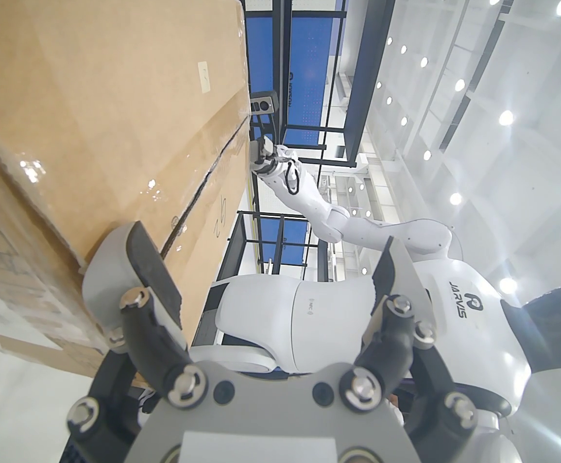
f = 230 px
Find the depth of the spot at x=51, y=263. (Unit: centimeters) 7.3
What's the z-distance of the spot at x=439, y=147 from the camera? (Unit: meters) 4.506
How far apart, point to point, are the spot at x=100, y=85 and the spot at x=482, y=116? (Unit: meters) 5.467
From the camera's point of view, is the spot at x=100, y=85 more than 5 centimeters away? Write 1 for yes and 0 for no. 1
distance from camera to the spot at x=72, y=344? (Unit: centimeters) 12.0
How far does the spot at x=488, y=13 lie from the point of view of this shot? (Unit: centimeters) 333.8
